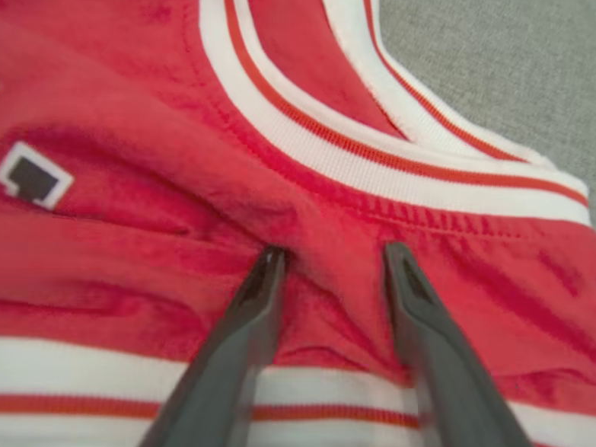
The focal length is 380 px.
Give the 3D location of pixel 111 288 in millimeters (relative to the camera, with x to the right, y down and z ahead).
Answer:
(-42, 15, 88)

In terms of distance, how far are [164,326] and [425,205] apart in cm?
7.1

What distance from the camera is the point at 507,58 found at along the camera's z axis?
0.127 metres

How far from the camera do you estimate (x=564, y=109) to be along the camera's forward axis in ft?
0.396

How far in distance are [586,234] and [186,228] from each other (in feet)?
0.346

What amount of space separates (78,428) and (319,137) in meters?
0.087

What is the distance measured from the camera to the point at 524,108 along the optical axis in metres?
0.119

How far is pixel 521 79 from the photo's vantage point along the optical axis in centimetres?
12.4

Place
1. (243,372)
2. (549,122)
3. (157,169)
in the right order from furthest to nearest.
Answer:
(549,122) > (157,169) > (243,372)

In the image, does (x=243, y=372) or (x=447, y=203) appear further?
(x=447, y=203)

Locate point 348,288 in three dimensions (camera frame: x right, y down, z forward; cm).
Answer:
(1.2, 1.5, 8.8)

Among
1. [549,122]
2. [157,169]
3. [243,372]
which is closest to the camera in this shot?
[243,372]

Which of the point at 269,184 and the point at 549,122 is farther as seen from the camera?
the point at 549,122

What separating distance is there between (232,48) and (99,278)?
0.074 m

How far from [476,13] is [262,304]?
5.27 inches

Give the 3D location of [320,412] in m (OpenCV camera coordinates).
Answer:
(0.005, 0.042, 0.083)

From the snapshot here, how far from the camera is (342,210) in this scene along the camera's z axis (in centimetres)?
9.8

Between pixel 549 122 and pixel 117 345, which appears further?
pixel 549 122

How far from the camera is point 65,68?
9.4 cm

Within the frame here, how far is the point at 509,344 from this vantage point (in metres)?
0.088

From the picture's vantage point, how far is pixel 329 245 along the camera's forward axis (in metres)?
0.091

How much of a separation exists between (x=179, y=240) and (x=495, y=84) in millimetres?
112

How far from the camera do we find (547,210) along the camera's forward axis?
0.317 feet
